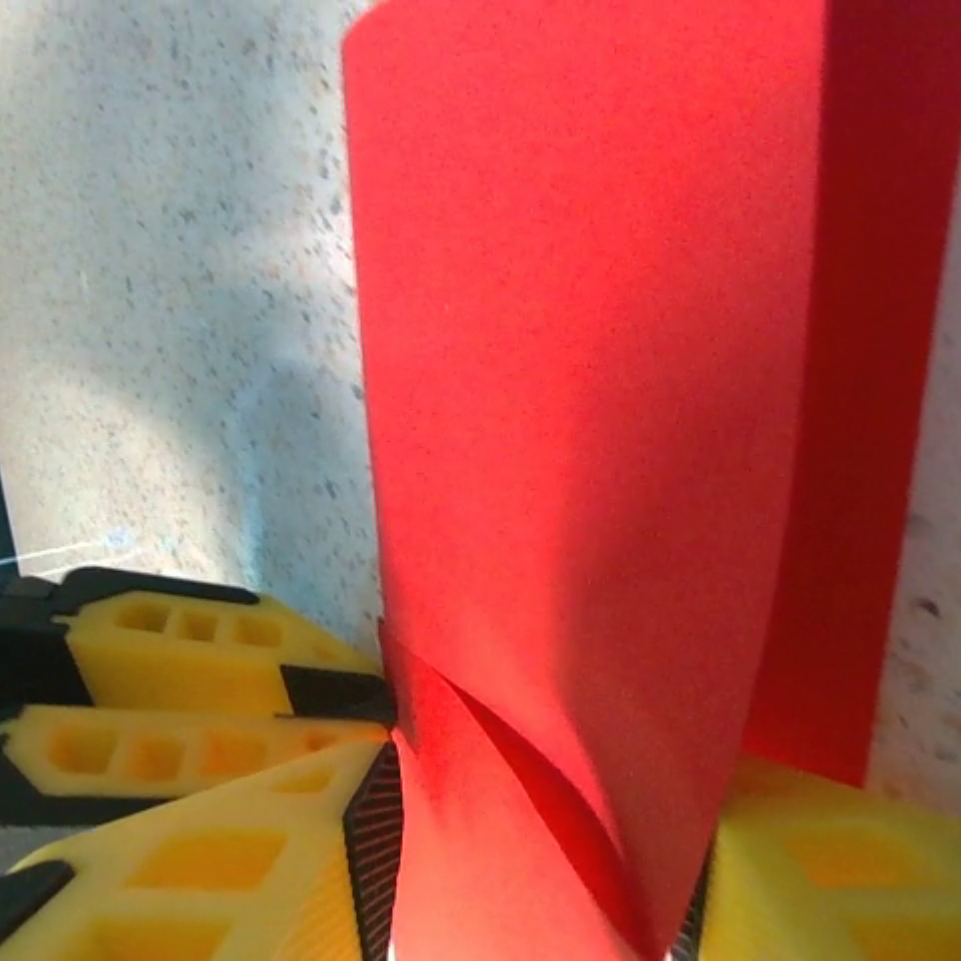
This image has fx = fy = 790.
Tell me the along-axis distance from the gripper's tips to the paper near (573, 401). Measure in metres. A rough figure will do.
0.02

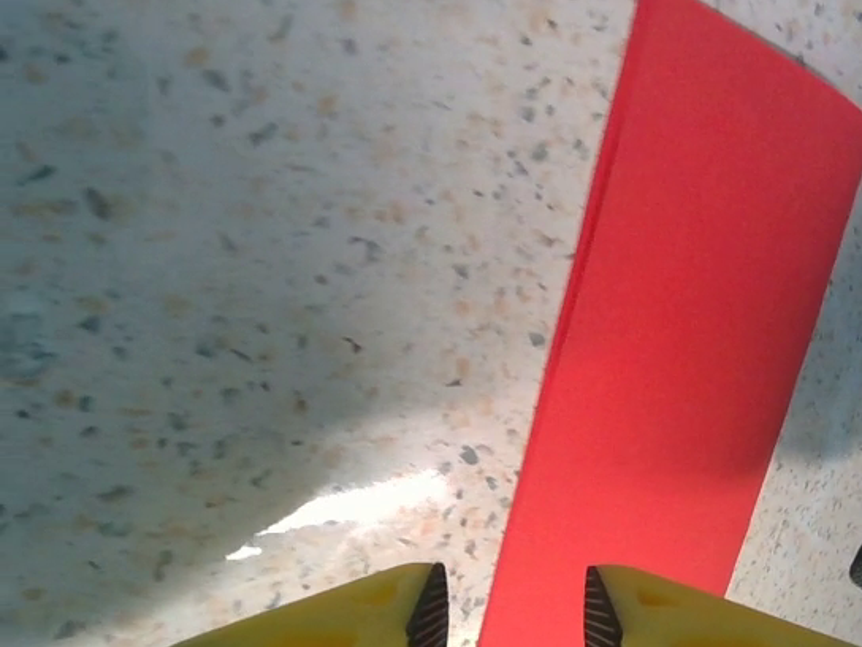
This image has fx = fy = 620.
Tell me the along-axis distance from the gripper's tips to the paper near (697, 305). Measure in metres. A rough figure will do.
0.07

